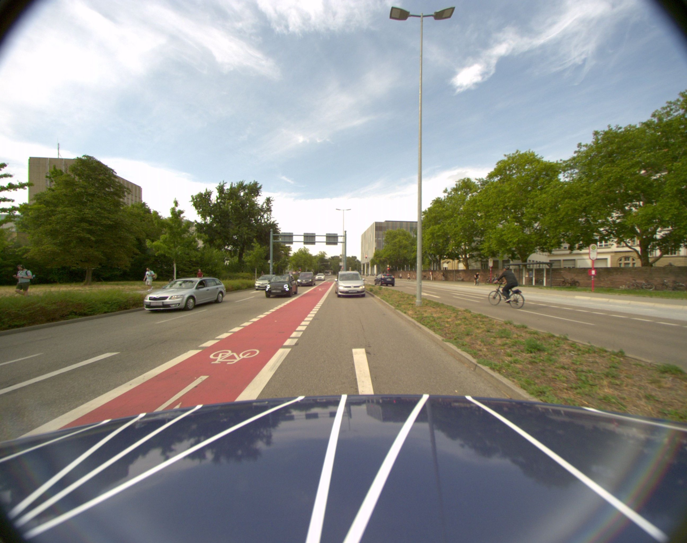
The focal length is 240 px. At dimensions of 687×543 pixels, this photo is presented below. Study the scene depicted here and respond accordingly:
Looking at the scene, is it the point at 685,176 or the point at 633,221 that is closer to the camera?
the point at 685,176

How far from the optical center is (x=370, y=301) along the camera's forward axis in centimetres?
1417

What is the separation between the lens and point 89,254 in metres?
19.3

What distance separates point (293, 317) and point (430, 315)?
5094 mm

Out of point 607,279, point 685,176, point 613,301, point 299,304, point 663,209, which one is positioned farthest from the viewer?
point 607,279

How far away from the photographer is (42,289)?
668 inches

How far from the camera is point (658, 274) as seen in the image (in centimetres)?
2266

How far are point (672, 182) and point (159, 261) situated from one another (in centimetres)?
5362

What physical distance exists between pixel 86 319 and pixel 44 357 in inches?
191

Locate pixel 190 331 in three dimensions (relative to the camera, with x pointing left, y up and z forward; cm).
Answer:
(473, -174, 738)

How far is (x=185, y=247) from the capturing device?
1427 cm

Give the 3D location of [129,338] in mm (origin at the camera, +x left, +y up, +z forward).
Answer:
(5911, -1774, 6614)

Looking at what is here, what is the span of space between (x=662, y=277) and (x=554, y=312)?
2317cm

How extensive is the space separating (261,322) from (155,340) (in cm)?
295

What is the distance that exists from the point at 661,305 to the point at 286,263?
3962 centimetres

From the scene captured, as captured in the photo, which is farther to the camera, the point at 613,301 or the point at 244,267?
the point at 244,267

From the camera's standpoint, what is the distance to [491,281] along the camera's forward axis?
107 feet

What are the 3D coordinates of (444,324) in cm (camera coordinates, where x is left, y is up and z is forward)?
(-298, -152, 724)

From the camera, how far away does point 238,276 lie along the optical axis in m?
39.3

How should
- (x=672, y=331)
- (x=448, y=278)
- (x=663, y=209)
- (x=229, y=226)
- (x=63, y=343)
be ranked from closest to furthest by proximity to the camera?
(x=63, y=343) < (x=672, y=331) < (x=663, y=209) < (x=229, y=226) < (x=448, y=278)

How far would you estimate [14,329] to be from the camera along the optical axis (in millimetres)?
6894

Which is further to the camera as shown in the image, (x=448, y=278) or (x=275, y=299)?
(x=448, y=278)

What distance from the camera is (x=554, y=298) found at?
688 inches
